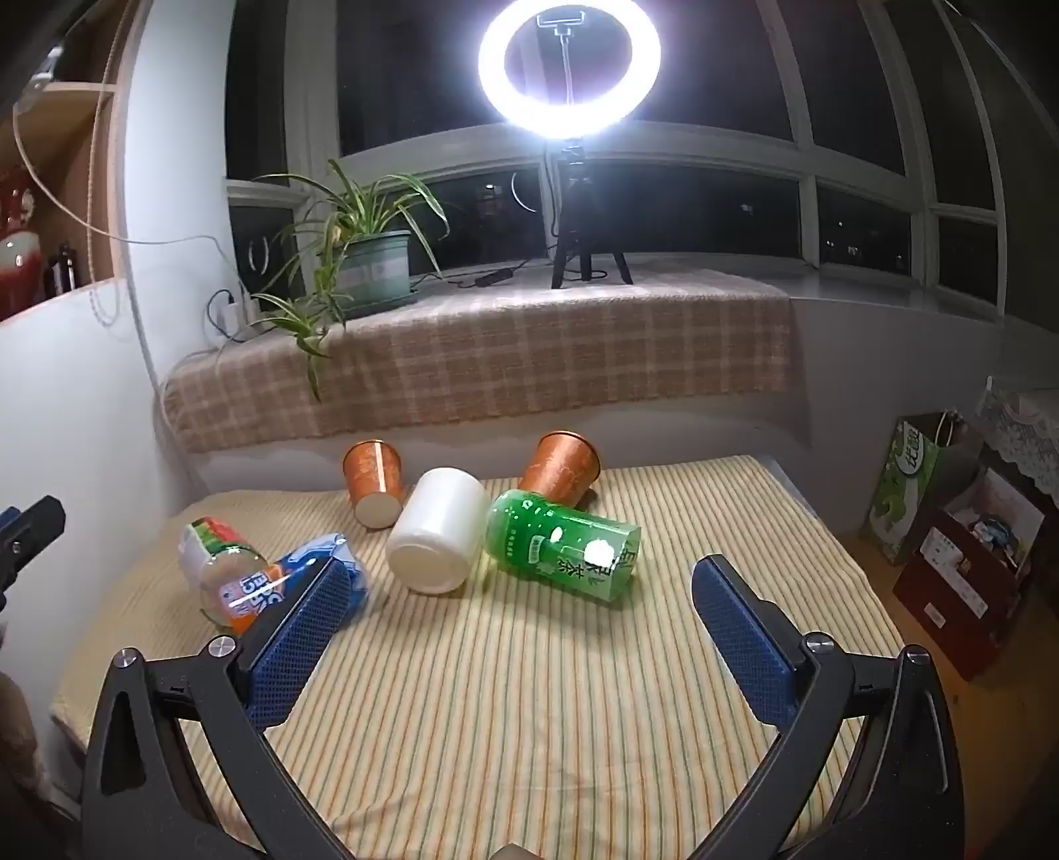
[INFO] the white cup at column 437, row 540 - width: 74 mm.
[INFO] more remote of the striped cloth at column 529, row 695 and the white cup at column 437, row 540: The white cup.
